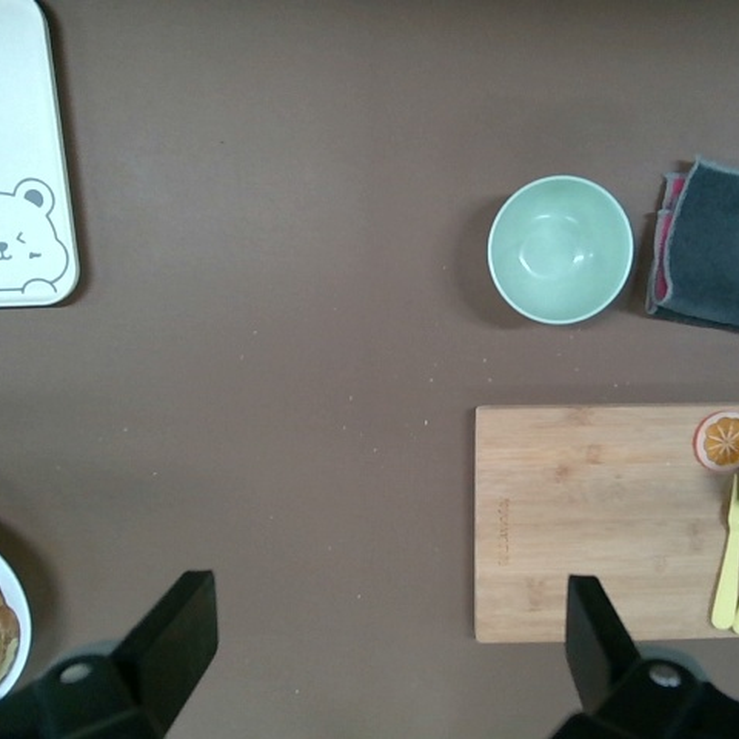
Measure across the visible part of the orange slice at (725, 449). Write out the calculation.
Actual size ≈ 5.8 cm
Opposite edges: (725, 411), (725, 471)
Size in pixels = 471 - 411 = 60 px
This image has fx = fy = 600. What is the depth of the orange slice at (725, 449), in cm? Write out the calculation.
Depth = focal length × actual size / size in pixels = 600 × 5.8 / 60 = 58.0 cm
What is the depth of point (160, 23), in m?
0.510
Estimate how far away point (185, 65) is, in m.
0.515
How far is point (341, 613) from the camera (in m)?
0.598
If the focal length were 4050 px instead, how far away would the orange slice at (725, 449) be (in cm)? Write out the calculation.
Depth = focal length × actual size / size in pixels = 4050 × 5.8 / 60 = 391.5 cm
